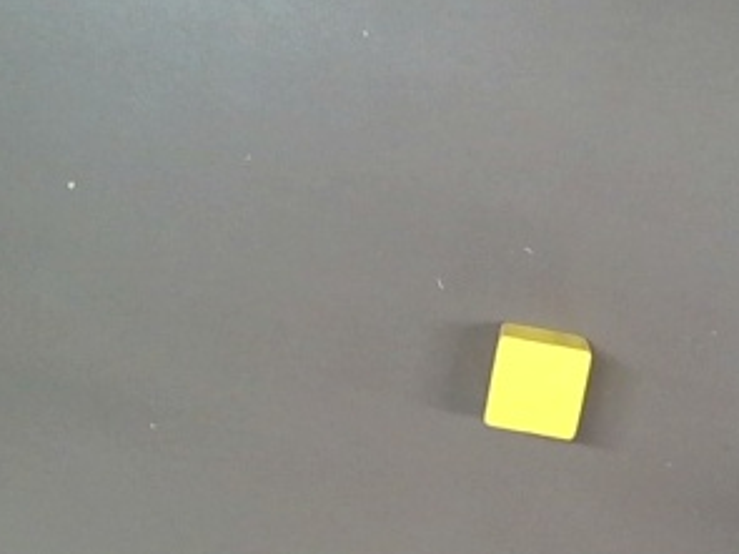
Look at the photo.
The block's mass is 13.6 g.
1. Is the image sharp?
No, it looks slightly soft and grainy.
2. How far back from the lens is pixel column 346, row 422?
approximately 22.7 inches
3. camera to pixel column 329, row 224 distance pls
approximately 22.2 inches
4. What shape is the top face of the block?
It is roughly square with slightly rounded corners.
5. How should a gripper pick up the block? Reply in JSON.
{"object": "block", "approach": "from above", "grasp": "close on two opposite sides", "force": "gentle but firm"}
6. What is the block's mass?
13.6 g
